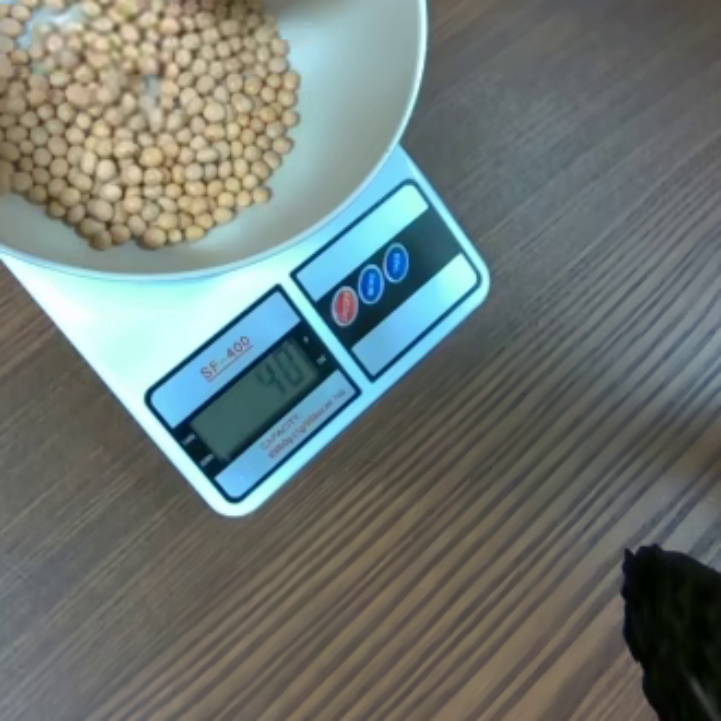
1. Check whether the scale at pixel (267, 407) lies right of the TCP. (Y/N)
N
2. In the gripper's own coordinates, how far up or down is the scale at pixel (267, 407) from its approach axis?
down by 2.9 in
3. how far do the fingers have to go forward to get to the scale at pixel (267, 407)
6.4 in
